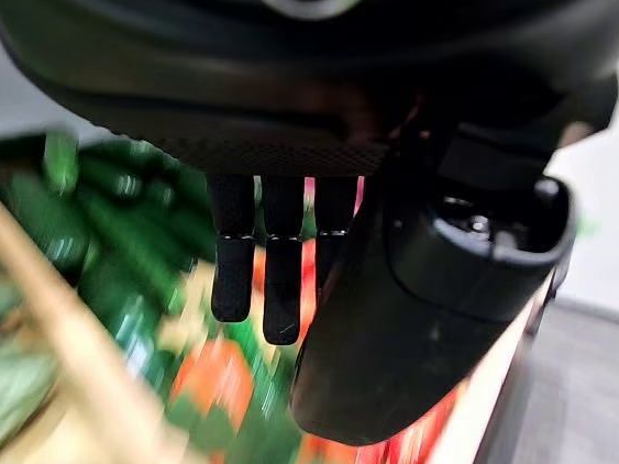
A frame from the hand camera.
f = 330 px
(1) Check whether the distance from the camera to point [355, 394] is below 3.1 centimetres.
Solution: No.
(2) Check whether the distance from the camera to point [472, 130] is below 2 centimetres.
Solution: No.
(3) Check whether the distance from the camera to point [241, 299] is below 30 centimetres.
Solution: Yes.
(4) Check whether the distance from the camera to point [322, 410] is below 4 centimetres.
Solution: No.
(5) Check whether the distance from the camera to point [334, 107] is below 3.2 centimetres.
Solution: No.
